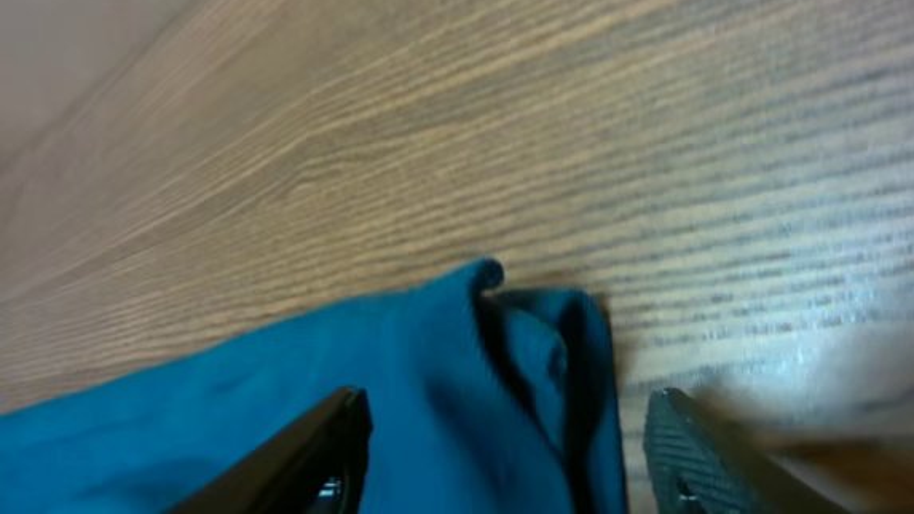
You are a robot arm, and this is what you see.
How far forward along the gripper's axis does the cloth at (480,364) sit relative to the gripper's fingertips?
0.03m

